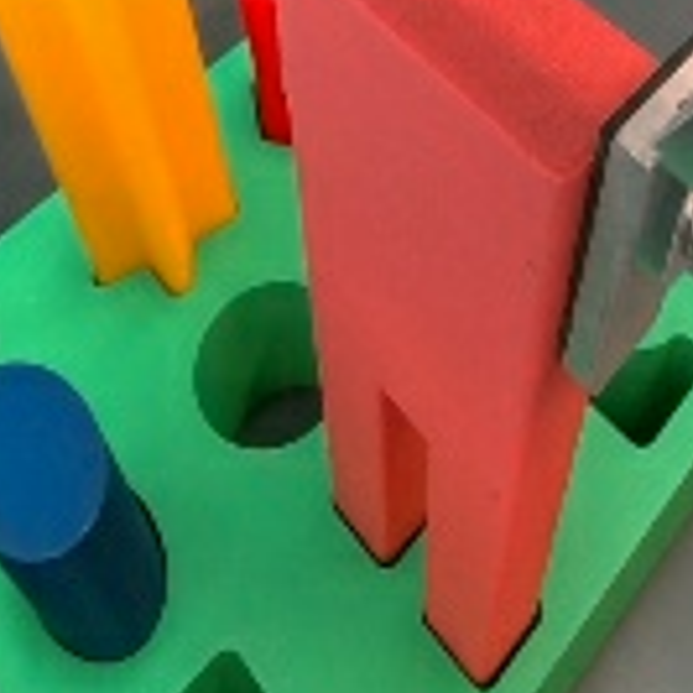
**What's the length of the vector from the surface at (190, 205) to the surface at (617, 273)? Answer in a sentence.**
The straight-line distance between the surface at (190, 205) and the surface at (617, 273) is 8.2 inches.

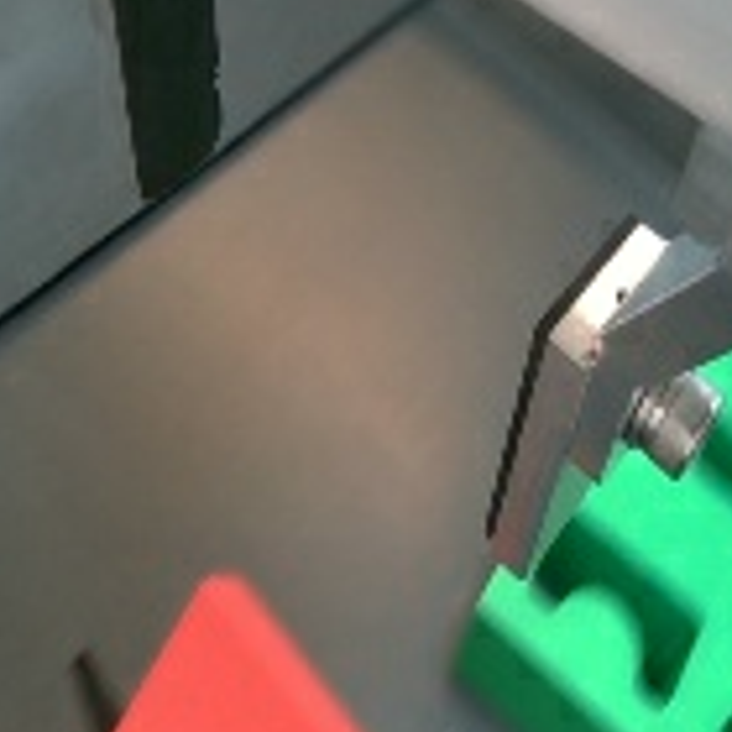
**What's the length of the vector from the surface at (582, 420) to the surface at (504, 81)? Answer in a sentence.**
The straight-line distance between the surface at (582, 420) and the surface at (504, 81) is 18.4 inches.

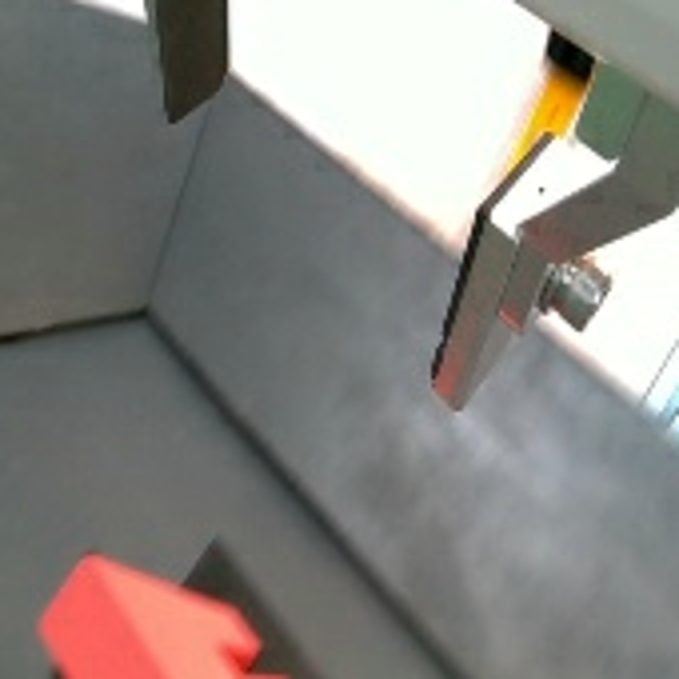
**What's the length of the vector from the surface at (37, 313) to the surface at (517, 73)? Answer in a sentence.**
The straight-line distance between the surface at (37, 313) and the surface at (517, 73) is 17.3 inches.

